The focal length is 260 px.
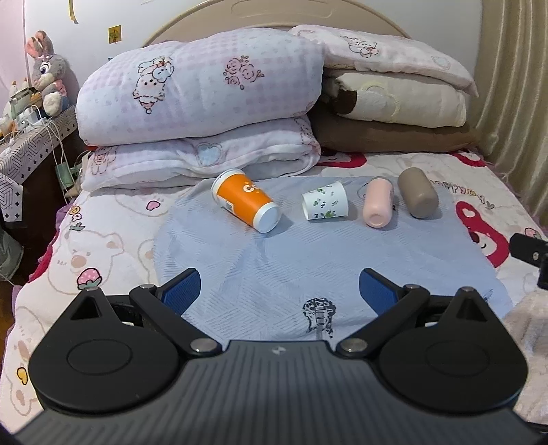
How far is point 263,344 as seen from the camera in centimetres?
6.1

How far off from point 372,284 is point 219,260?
0.357 meters

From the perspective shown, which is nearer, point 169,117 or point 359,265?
point 359,265

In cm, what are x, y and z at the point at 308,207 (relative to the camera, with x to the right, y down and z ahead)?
(5.9, -0.6, 48.4)

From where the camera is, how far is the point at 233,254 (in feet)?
1.463

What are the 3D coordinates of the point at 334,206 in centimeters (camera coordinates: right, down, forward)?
(11.1, -0.8, 48.4)

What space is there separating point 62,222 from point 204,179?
435mm

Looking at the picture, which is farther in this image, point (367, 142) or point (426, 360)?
point (367, 142)

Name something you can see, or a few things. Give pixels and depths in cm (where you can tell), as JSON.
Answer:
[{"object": "small white leaf-print cup", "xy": [325, 205], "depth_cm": 48.3}, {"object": "blue cloth", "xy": [308, 260], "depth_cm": 43.9}, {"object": "taupe cup", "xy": [418, 196], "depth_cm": 48.1}, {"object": "orange paper cup", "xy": [245, 203], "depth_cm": 47.3}, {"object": "pink cup", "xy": [377, 201], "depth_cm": 47.2}, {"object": "plush rabbit", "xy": [48, 78]}]

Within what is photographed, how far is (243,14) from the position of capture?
2.599 feet

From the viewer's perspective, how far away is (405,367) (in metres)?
0.047

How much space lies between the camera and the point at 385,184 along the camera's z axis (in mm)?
506

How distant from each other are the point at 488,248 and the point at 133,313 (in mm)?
680

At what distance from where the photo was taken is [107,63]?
1.664 feet

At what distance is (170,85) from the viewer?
1.577 feet

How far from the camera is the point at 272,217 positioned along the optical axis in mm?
474

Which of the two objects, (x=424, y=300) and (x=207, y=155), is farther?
(x=207, y=155)

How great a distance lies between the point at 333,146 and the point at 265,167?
23.4 centimetres
